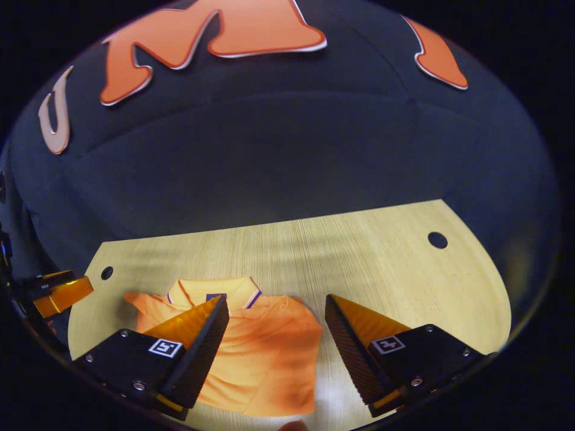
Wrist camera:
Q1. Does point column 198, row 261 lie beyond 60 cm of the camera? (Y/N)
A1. N

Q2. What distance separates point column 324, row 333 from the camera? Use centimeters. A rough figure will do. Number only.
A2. 22

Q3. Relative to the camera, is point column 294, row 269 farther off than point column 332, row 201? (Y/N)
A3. N

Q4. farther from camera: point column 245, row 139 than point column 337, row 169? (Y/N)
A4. N

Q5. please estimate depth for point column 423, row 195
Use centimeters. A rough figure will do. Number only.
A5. 40

